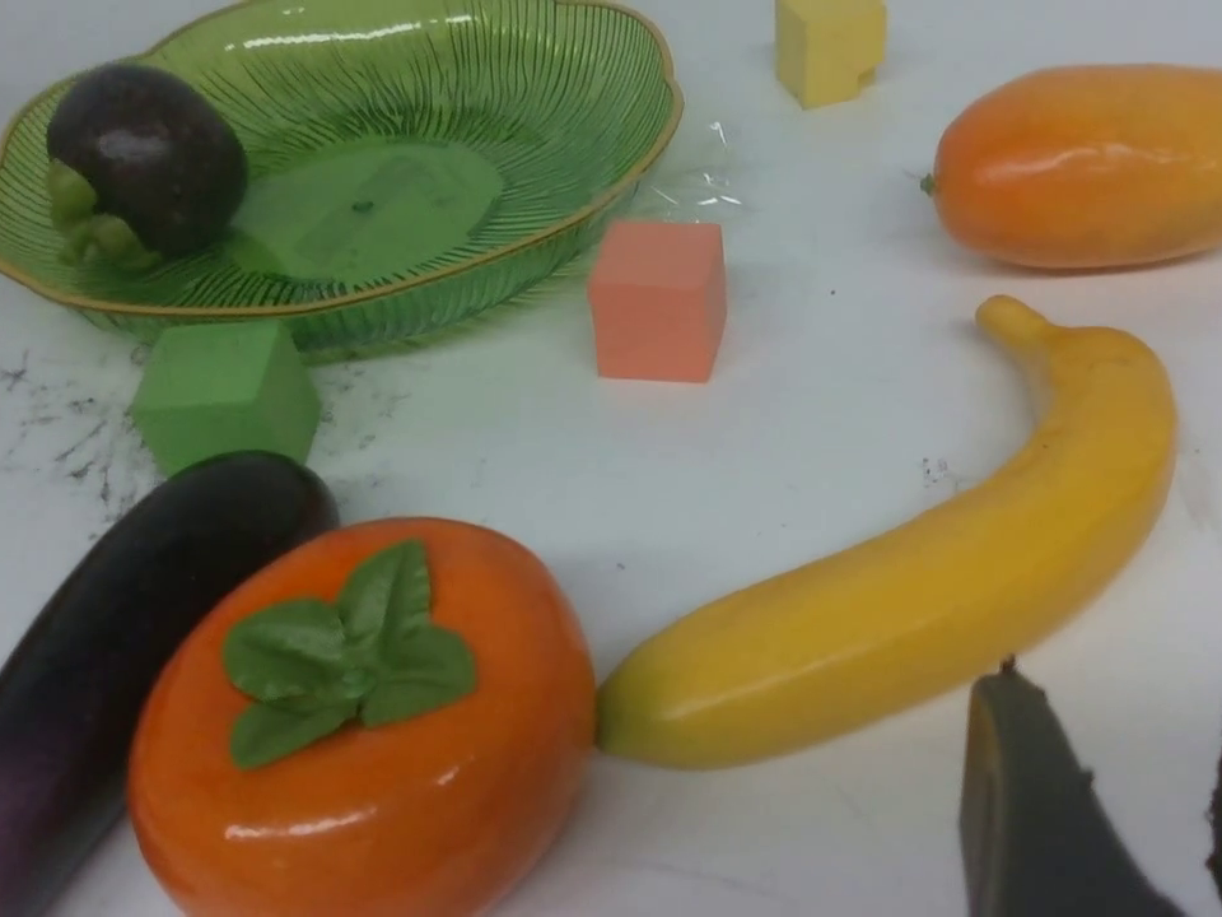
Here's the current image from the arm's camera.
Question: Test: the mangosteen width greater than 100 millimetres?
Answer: no

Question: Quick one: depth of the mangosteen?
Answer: 389 millimetres

